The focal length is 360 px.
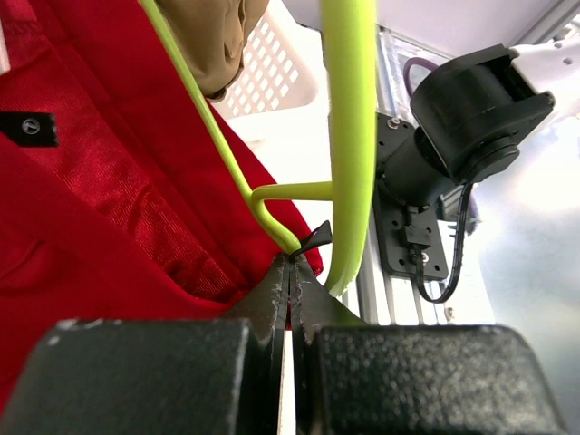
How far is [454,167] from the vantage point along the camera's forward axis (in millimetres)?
274

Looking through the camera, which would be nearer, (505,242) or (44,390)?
(44,390)

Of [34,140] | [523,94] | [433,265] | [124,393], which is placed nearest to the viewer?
[124,393]

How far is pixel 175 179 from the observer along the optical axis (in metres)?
0.19

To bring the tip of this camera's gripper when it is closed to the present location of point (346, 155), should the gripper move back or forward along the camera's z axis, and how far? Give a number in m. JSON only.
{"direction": "back", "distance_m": 0.071}

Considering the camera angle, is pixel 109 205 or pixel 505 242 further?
pixel 505 242

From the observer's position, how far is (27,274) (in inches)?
6.52

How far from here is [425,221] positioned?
35.1cm

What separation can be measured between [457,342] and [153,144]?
184mm

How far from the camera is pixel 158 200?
7.35 inches

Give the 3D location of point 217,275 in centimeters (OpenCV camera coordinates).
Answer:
(-3.6, 3.0, 17.5)

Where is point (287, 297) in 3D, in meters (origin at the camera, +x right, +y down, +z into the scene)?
(-0.001, 0.024, 0.102)

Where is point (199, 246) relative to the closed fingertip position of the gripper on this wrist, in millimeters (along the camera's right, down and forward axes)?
(-44, -2, 31)

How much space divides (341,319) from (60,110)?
0.18 meters

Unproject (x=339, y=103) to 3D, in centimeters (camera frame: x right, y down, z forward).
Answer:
(1.0, -2.3, 7.4)

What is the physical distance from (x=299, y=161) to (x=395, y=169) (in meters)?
0.09

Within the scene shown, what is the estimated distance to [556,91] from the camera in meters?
0.25

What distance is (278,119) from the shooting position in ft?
0.72

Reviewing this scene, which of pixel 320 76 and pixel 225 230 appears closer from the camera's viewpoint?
pixel 225 230

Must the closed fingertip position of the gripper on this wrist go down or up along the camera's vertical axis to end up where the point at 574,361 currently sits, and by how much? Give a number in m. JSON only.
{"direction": "down", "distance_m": 0.129}

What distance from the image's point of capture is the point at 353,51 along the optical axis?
0.07m

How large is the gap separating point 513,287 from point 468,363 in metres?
0.41

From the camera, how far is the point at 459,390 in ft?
0.10

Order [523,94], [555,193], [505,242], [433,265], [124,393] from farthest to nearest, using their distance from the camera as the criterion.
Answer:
[555,193], [505,242], [433,265], [523,94], [124,393]

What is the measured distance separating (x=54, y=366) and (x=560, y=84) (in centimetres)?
32.1

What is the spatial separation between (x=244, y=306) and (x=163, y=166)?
0.398ft

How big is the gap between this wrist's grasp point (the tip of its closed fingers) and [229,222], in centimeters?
4.4
